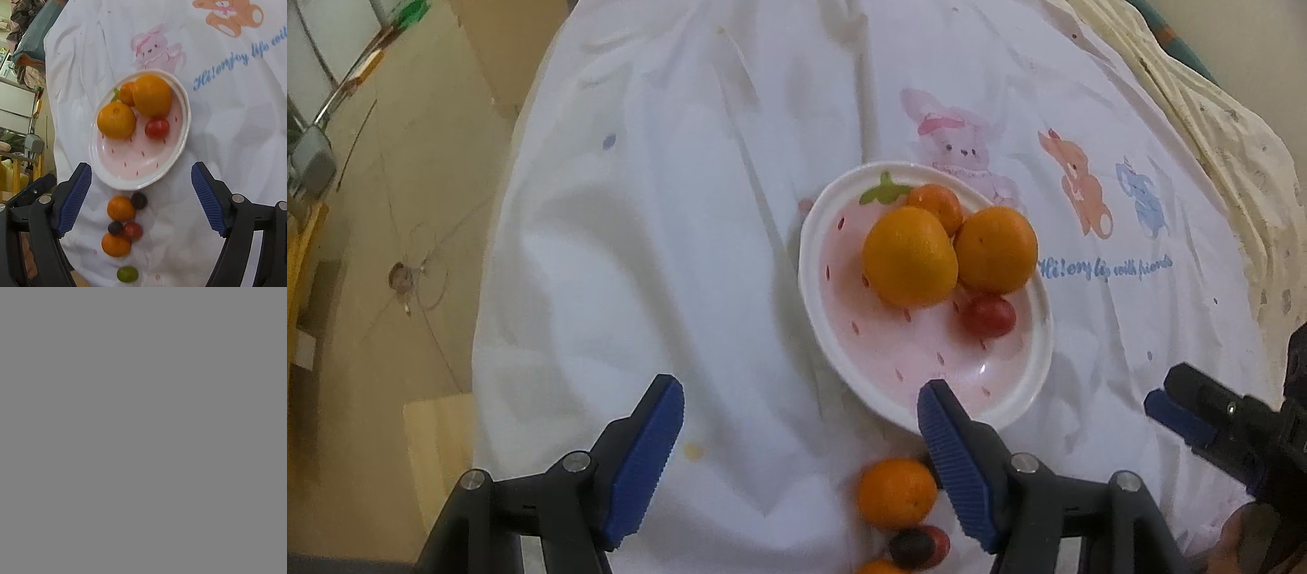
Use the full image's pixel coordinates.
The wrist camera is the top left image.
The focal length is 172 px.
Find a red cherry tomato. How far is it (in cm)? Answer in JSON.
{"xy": [157, 128], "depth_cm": 23.4}
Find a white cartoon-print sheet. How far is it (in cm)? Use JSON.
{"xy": [273, 130], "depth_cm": 15.1}
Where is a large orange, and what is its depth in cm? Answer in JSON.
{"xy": [152, 96], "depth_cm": 22.3}
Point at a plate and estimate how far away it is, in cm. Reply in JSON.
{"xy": [177, 155], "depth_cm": 19.8}
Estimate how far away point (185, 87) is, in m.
0.240
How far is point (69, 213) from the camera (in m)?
0.073
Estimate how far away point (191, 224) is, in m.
0.167
